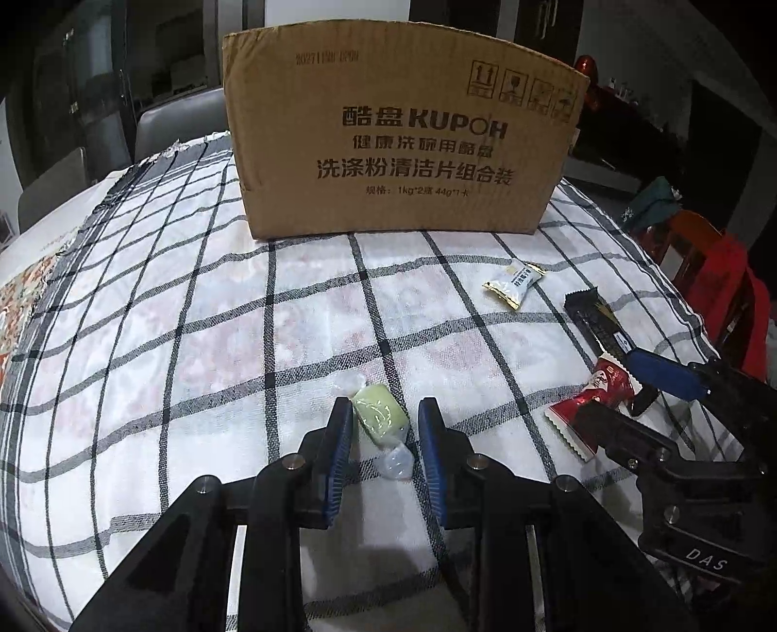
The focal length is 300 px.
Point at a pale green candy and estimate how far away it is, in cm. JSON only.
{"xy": [384, 420], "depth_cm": 11.7}
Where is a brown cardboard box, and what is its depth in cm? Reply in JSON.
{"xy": [360, 124], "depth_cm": 13.9}
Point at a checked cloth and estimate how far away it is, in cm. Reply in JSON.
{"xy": [182, 347], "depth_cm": 14.1}
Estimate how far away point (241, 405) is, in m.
0.125
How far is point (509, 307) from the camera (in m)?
0.174
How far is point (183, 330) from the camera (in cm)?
14.7
